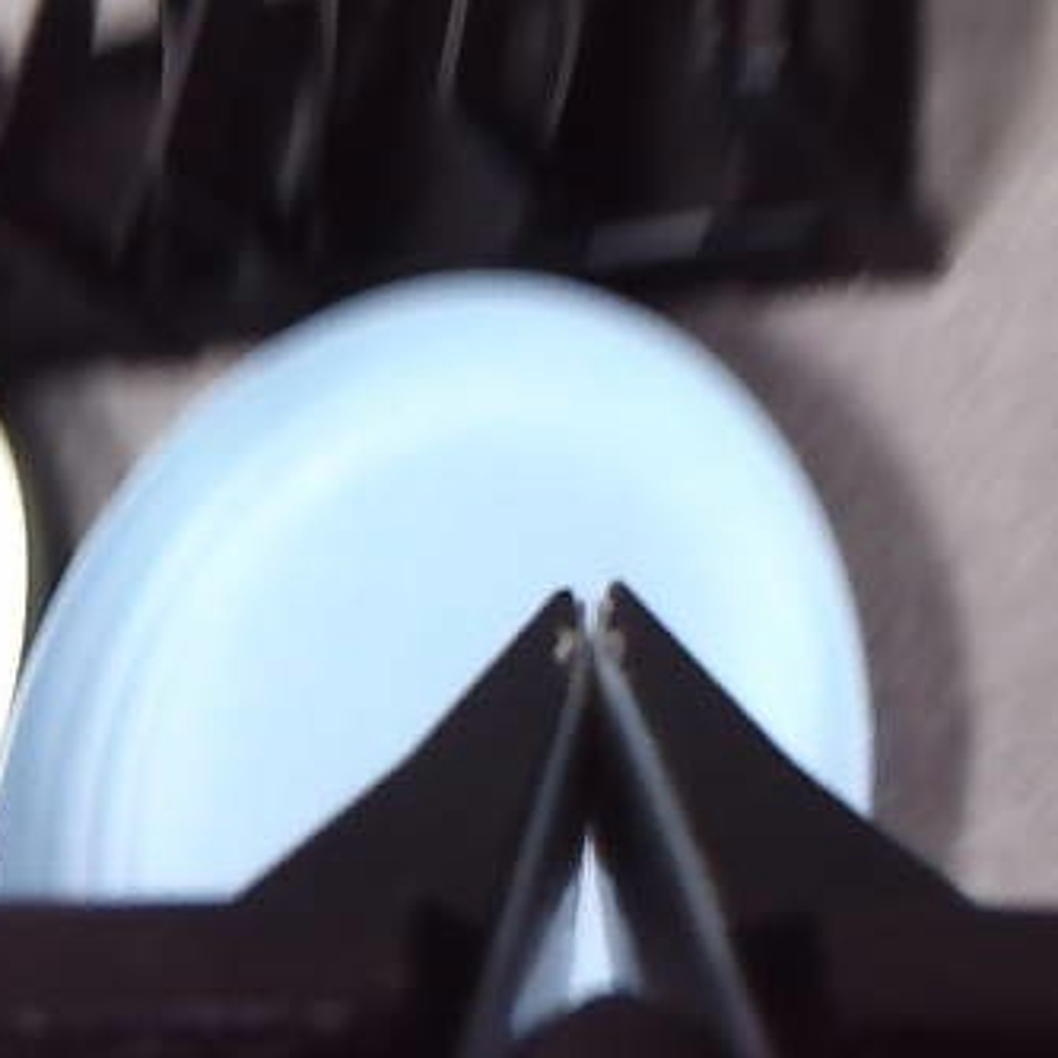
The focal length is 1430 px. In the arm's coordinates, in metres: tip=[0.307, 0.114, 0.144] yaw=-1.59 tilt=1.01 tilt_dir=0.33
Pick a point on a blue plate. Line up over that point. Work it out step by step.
Blue plate: pixel (440, 573)
Where the gripper would land: (978, 885)
Offset right in the image: about -0.103 m
Offset up in the image: about 0.070 m
Image right, in the arm's axes = (cos(yaw), sin(yaw)) = (cos(-1.59), sin(-1.59)) = (-0.019, -1.000)
Image up, in the arm's axes = (-sin(yaw), cos(yaw)) = (1.000, -0.019)
Move = offset right * image right + offset up * image up = -0.103 * (-0.019, -1.000) + 0.070 * (1.000, -0.019) = (0.072, 0.102) m
New position = tip + move = (0.307, 0.114) + (0.072, 0.102) = (0.379, 0.216) m
Length of the move = sqrt(0.072^2 + 0.102^2) = 0.125 m
Already lined up (within 0.02 m)? 0.125 >= 0.02, so no
